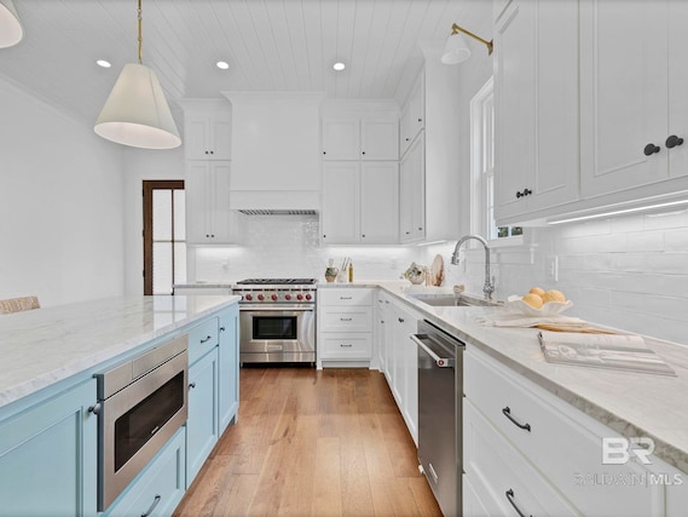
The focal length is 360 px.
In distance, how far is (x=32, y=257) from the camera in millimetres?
3715

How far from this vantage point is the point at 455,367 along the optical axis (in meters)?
1.40

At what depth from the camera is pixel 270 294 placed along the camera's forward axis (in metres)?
3.82

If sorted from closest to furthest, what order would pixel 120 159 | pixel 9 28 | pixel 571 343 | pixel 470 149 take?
pixel 571 343
pixel 9 28
pixel 470 149
pixel 120 159

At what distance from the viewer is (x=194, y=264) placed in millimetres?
4372

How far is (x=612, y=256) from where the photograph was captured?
4.75 ft

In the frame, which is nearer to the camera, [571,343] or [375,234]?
[571,343]

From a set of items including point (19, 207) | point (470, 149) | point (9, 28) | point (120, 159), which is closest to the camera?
point (9, 28)

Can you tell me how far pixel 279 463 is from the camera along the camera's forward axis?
6.62 feet

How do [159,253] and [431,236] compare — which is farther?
[159,253]

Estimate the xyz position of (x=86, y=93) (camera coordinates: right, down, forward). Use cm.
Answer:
(-277, -177, 376)

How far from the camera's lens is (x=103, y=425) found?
1023mm

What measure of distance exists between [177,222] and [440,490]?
4.99 m

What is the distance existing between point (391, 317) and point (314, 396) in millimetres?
934

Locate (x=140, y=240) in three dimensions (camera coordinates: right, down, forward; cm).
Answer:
(-304, -27, 526)

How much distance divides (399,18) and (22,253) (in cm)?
422

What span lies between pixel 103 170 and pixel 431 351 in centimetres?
517

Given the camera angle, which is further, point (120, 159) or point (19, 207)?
point (120, 159)

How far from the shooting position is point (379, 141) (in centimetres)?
414

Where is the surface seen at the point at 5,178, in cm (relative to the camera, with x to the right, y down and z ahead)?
(-331, -78, 340)

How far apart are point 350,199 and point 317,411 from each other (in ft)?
7.72

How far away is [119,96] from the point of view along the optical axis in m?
1.78

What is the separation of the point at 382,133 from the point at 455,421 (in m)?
3.45
